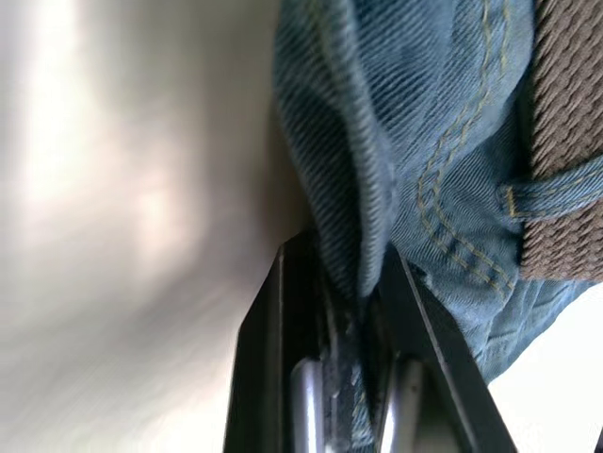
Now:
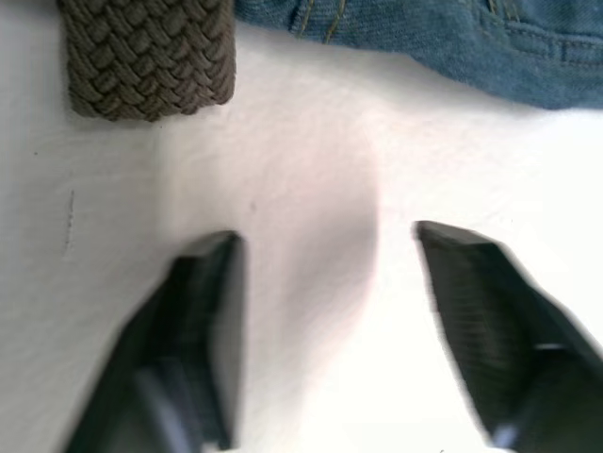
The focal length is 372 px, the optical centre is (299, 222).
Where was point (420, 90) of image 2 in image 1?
out of view
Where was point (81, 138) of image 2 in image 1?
out of view
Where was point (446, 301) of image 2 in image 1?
on the gripper
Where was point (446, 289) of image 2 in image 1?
on the gripper
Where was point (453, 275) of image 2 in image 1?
on the gripper
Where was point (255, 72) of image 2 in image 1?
out of view
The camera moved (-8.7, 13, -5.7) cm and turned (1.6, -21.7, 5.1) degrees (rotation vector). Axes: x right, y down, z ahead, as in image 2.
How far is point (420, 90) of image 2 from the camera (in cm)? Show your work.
Same point in image 1: out of view, so can't triangulate
Depth ~ 12.4 cm
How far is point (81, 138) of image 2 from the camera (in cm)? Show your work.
Same point in image 1: out of view, so can't triangulate
Depth ~ 8.8 cm
